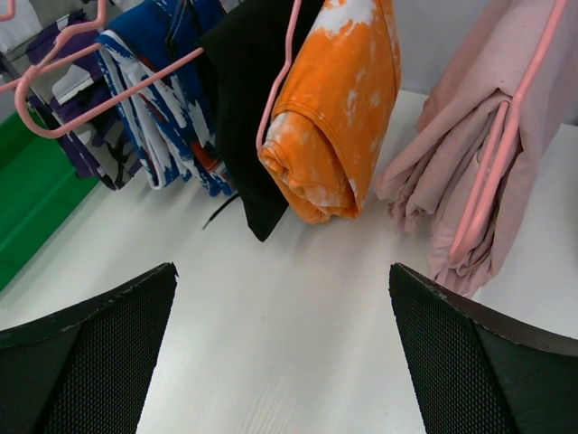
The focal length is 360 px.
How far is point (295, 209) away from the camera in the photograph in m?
0.428

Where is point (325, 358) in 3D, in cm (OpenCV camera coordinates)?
(4.6, 17.4, 44.5)

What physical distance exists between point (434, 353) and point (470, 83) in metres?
0.205

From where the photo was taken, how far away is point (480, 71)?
0.236 meters

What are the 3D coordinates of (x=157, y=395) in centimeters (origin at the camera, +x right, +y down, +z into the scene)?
(-16.8, 22.4, 44.8)

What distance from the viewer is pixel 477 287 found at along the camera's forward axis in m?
0.344

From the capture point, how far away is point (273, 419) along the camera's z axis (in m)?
0.417

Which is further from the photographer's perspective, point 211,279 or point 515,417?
point 211,279

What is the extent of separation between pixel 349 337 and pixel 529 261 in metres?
0.268

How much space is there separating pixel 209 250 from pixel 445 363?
0.479m

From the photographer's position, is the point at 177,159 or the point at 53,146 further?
the point at 53,146

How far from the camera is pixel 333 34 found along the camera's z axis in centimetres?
30.9

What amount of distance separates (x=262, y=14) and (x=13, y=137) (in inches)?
25.03

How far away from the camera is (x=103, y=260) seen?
1.843 feet

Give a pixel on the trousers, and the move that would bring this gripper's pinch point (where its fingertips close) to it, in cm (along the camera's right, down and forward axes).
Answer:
[95, 149], offset (-25.1, -11.3, 31.3)

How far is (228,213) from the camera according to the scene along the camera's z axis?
577 millimetres

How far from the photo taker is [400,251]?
0.504m
